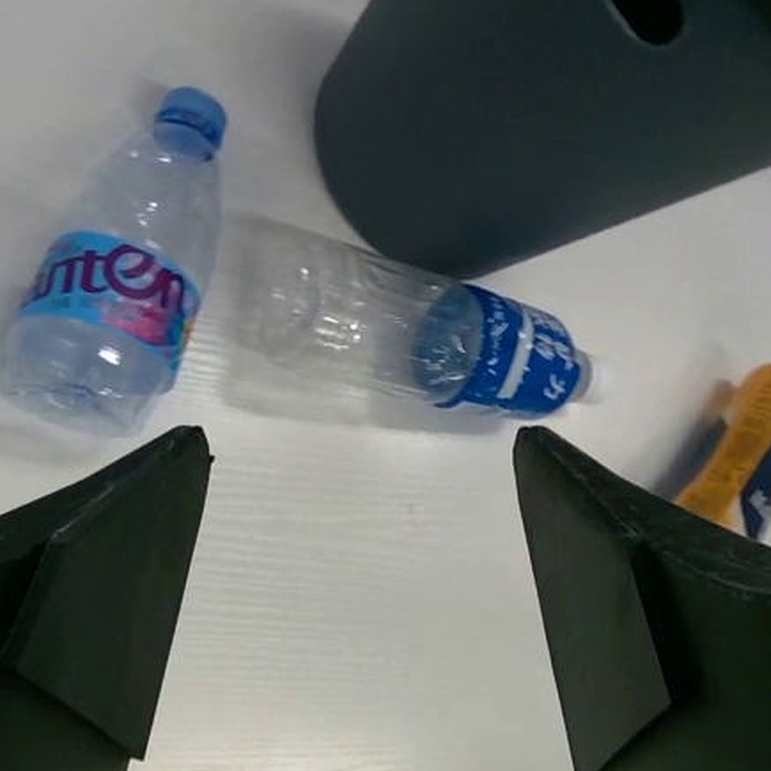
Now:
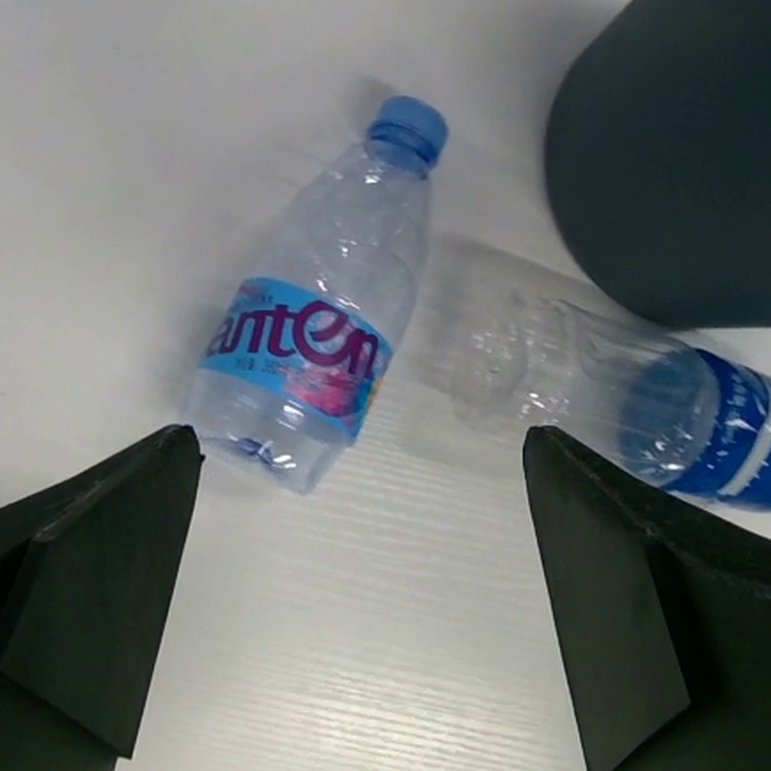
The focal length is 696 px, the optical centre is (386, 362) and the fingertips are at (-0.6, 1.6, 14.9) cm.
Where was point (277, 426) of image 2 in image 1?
[98, 360]
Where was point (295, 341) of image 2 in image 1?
[106, 279]
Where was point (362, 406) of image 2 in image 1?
[177, 342]
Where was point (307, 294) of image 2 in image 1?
[114, 240]
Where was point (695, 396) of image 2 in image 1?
[464, 316]
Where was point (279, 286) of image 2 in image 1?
[86, 236]
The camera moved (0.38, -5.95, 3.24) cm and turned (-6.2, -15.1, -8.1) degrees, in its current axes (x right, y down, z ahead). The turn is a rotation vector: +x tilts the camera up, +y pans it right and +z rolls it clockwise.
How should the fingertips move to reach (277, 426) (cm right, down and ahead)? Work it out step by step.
Same point in image 1: (98, 360)
Lens distortion: small
With the camera's turn undone = (98, 360) rotated by (6.2, 15.1, 8.1) degrees = (302, 261)
Disparity in y = 261 - 426 = -165 px
Pixels from centre = 261 - 362 = -101 px
Depth = (focal length * move down - pixels from centre * move ahead) / disparity = (696 * (-5.95) - (-101) * 3.24) / (-165) = (-4141.2 - (-327.24)) / (-165) = -3813.96 / (-165) = 23.1 cm
Right of the camera = (x - centre x) * depth / focal length = (277 - 386) * 23.1 / 696 = -3.6 cm
Down from the camera = (y - centre y) * depth / focal length = (426 - 362) * 23.1 / 696 = 2.1 cm
Offset = (right, down, depth) - fingertips = (-3.6, 2.1, 23.1) - (-0.6, 1.6, 14.9) = (-3.0, 0.5, 8.2) cm
If I closed now, would that point be between the fingertips? no
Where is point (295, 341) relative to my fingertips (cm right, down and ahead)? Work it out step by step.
Same point in image 1: (106, 279)
Lens distortion: small
With the camera's turn undone = (106, 279) rotated by (6.2, 15.1, 8.1) degrees = (318, 184)
Disparity in y = 184 - 341 = -157 px
Pixels from centre = 184 - 362 = -178 px
Depth = (focal length * move down - pixels from centre * move ahead) / disparity = (696 * (-5.95) - (-178) * 3.24) / (-157) = (-4141.2 - (-576.72)) / (-157) = -3564.48 / (-157) = 22.7 cm
Right of the camera = (x - centre x) * depth / focal length = (295 - 386) * 22.7 / 696 = -3.0 cm
Down from the camera = (y - centre y) * depth / focal length = (341 - 362) * 22.7 / 696 = -0.7 cm
Offset = (right, down, depth) - fingertips = (-3.0, -0.7, 22.7) - (-0.6, 1.6, 14.9) = (-2.4, -2.3, 7.8) cm
If I closed now, would that point be between the fingertips? no
